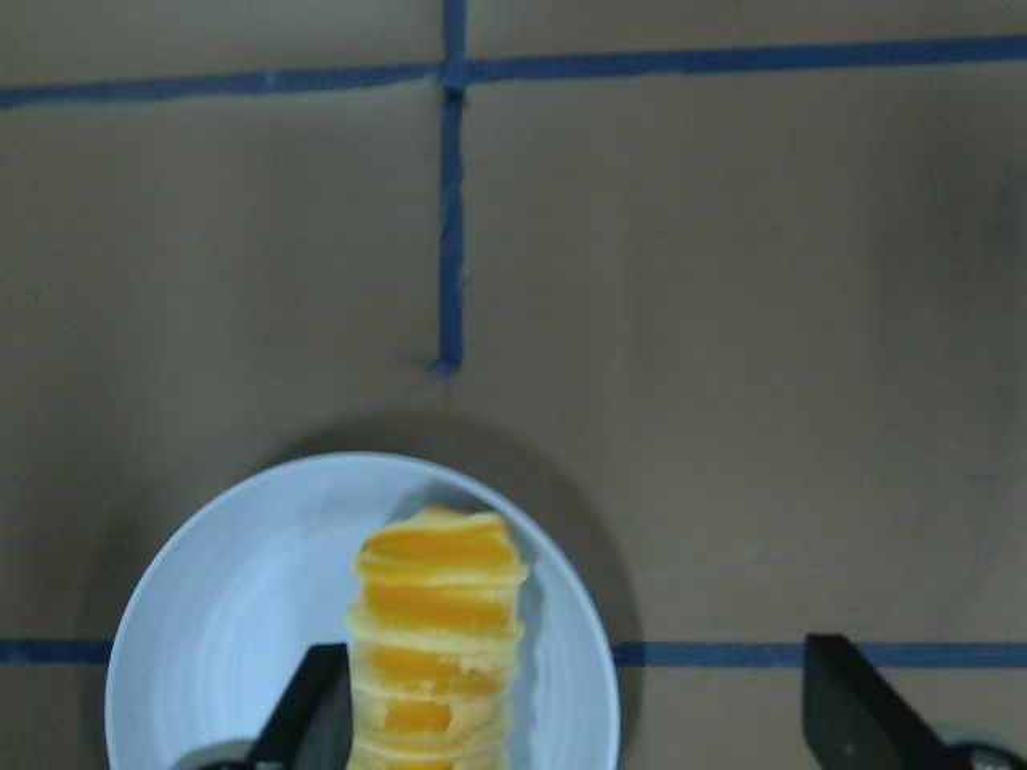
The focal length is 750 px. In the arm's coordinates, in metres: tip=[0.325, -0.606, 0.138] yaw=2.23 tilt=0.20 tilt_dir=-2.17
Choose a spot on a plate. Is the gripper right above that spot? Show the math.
Plate: at (251, 584)
Going straight down, the gripper lands at: (572, 571)
Gap right in the image: about -0.130 m
Gap up in the image: about -0.007 m
Image right, in the arm's axes = (cos(yaw), sin(yaw)) = (cos(2.23), sin(2.23)) = (-0.612, 0.790)
Image up, in the arm's axes = (-sin(yaw), cos(yaw)) = (-0.790, -0.612)
Move = gap right * image right + gap up * image up = -0.130 * (-0.612, 0.790) + (-0.007) * (-0.790, -0.612) = (0.085, -0.098) m
New position = tip + move = (0.325, -0.606) + (0.085, -0.098) = (0.410, -0.704) m
Length of the move = sqrt(0.085^2 + (-0.098)^2) = 0.130 m
Lined up (within 0.02 m)? 0.130 >= 0.02, so no
